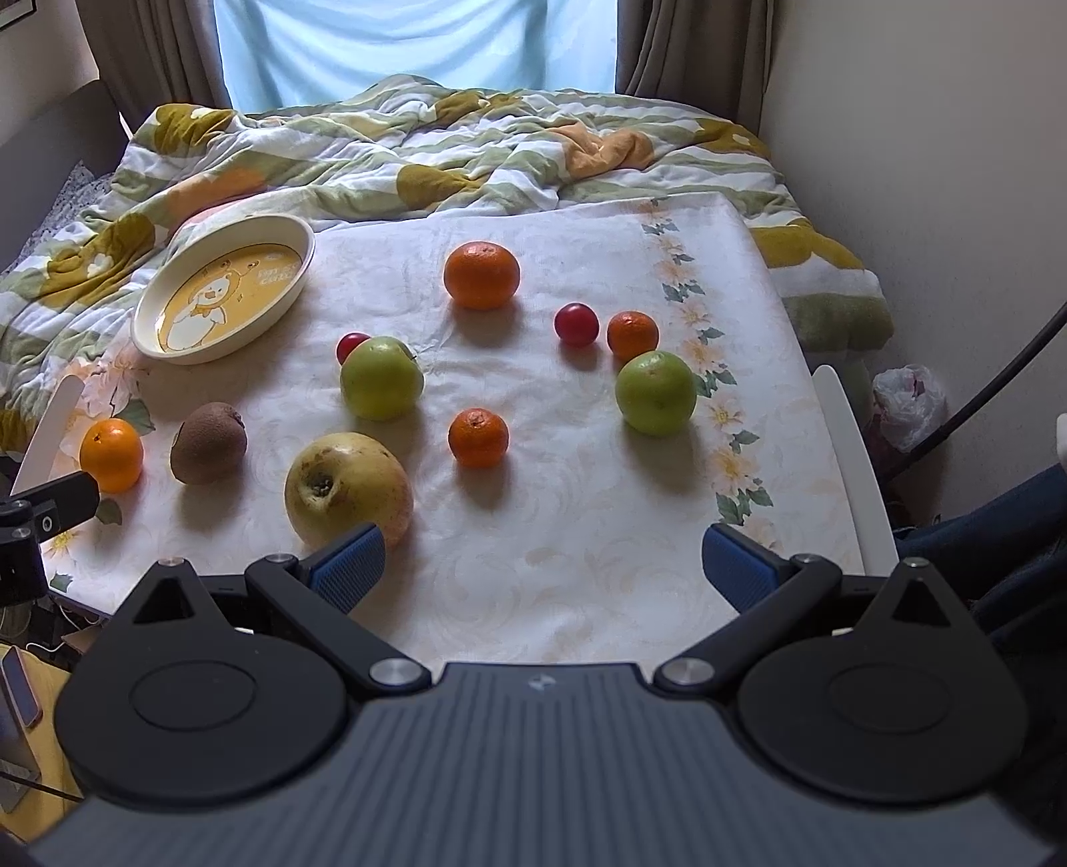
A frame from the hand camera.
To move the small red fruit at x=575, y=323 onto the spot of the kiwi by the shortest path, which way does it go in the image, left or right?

left

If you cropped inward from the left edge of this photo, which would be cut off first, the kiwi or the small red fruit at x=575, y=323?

the kiwi

